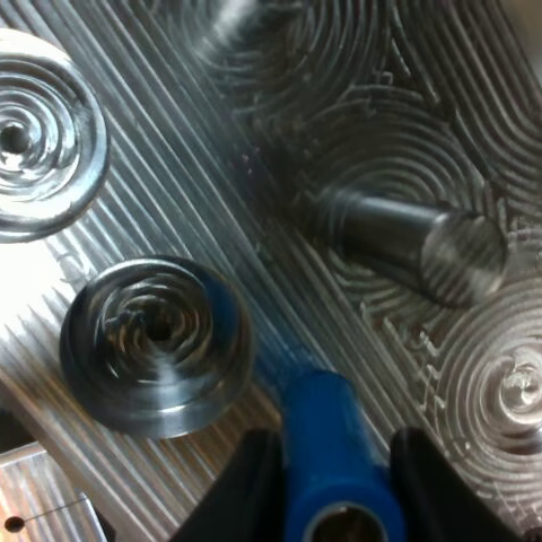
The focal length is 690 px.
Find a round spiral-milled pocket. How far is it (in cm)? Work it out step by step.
Position in the image: (18, 136)
Edges: (19, 32), (19, 239)
Size in the image = 239 - 32 = 207 px
Real size ≈ 4.0 cm
Depth = focal length × real size / size in the image = 690 × 4.0 / 207 = 13.3 cm
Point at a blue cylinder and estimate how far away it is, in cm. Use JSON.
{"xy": [332, 471], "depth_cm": 9.4}
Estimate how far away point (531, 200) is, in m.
0.162
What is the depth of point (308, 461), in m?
0.100
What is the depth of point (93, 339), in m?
0.146
